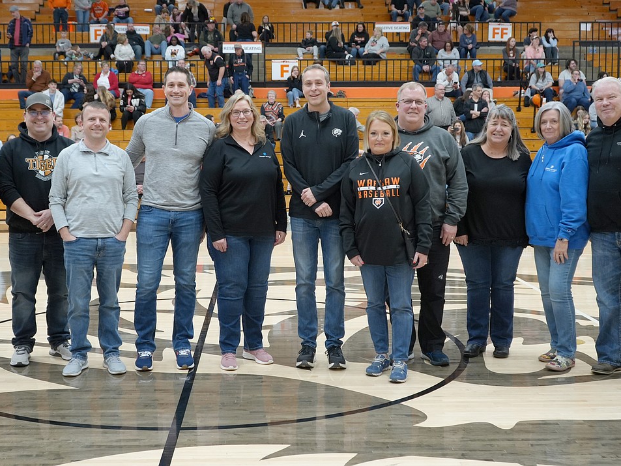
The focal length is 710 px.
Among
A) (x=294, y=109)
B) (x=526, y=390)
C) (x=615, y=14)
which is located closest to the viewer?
(x=526, y=390)

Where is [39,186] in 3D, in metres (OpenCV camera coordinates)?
(-1.74, -0.30, 4.50)

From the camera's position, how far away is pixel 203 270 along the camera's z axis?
823 centimetres

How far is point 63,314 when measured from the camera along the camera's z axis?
15.8ft

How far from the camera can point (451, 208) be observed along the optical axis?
178 inches

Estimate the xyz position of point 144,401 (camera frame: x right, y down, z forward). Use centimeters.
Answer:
(-93, 94, 395)

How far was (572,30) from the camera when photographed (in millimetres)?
20367

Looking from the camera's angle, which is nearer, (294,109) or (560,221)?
(560,221)

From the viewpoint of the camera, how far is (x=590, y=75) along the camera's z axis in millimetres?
18202

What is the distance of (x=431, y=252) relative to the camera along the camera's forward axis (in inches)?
180

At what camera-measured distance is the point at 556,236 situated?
14.7ft

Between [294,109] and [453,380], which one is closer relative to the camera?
[453,380]

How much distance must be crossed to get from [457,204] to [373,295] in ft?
2.59

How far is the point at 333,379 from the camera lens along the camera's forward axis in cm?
436

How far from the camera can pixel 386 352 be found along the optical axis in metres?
4.55

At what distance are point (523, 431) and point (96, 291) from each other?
187 inches

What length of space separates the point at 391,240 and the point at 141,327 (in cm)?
170

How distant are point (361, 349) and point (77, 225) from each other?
2.13m

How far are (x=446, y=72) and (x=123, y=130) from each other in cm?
717

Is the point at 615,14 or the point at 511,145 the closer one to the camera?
the point at 511,145

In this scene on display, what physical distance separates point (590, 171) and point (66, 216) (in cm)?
323

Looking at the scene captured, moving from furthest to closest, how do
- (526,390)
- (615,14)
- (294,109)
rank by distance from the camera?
(615,14), (294,109), (526,390)

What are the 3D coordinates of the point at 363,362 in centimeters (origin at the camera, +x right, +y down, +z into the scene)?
(36, 86, 474)
